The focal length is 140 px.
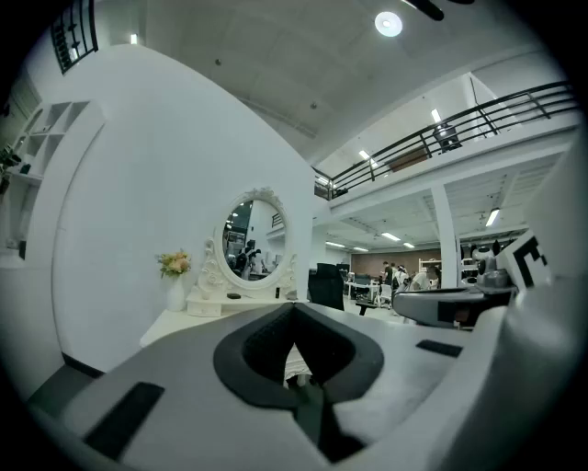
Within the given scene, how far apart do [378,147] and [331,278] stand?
187.09 inches

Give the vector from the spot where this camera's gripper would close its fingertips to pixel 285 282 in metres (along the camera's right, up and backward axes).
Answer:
(-0.064, -0.284, -0.847)

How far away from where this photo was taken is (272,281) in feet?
2.983

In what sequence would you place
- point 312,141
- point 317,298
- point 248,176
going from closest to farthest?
1. point 248,176
2. point 317,298
3. point 312,141

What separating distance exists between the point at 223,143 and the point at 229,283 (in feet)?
3.239

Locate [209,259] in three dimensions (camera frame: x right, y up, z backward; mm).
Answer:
(-486, -143, -736)

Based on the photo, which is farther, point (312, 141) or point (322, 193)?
point (312, 141)

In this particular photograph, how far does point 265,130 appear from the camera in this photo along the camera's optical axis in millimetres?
1091

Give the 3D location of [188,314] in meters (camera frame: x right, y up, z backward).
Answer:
(-0.525, -0.397, -0.548)

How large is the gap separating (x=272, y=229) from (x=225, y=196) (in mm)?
398

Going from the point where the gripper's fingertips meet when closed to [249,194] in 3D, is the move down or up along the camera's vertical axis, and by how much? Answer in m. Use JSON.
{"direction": "up", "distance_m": 0.330}

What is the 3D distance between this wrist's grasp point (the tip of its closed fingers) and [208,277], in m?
0.801

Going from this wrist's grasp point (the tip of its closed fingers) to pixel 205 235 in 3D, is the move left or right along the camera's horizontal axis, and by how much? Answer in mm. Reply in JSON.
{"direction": "left", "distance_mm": 528}

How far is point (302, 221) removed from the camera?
1144 millimetres

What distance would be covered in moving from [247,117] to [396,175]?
2.731 meters

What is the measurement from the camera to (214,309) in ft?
2.019

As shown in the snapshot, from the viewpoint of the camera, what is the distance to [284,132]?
4175 mm

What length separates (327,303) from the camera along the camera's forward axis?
1.413 meters

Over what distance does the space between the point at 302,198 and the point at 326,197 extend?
2813 millimetres

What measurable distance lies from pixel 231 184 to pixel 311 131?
478.8 cm

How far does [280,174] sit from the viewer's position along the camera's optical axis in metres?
1.089

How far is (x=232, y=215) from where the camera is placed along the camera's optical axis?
0.868 meters

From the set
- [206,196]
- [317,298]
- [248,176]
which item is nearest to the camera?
[206,196]

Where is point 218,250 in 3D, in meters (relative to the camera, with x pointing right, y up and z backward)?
(-0.445, -0.091, -0.765)

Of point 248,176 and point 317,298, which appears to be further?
point 317,298

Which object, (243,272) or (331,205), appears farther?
(331,205)

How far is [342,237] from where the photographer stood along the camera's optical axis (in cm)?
470.8
